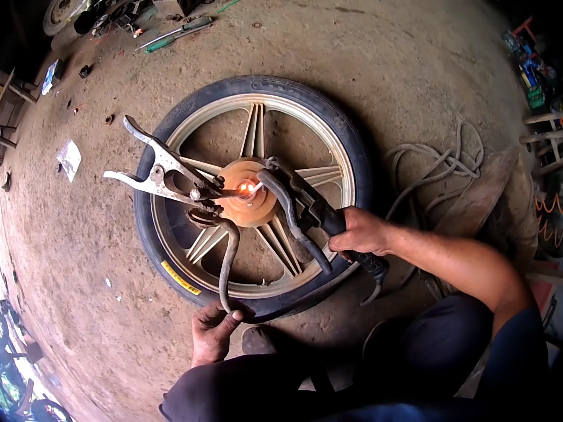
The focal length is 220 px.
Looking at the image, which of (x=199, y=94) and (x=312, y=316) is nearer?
(x=199, y=94)

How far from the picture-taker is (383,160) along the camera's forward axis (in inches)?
20.50

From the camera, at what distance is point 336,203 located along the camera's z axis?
20.54 inches

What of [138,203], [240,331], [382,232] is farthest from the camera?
[240,331]

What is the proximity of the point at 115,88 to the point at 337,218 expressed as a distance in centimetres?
85.0

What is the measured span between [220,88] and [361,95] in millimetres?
389

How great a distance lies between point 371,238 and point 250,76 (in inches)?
17.74

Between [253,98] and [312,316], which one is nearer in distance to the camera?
[253,98]

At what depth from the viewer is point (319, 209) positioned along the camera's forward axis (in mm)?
333

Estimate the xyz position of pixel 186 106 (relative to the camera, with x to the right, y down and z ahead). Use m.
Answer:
(-0.227, -0.256, 0.448)

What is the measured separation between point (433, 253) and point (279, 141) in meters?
0.424

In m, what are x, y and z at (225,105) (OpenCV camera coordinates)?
(-0.134, -0.259, 0.471)

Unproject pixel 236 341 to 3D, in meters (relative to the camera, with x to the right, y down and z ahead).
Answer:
(-0.117, 0.367, 0.516)

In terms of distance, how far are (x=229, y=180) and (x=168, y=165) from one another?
20.8 centimetres

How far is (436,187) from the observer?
0.539m

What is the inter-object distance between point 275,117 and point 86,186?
0.665 metres

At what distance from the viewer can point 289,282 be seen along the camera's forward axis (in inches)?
18.45

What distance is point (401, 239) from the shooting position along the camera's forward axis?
29.3 centimetres

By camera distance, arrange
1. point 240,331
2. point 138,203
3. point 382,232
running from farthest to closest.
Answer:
point 240,331, point 138,203, point 382,232

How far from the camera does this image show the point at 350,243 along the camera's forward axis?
1.034 feet

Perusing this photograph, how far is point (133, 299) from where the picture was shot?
1.679 feet

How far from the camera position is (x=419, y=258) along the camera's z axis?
0.279 meters

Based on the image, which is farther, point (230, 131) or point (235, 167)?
point (230, 131)
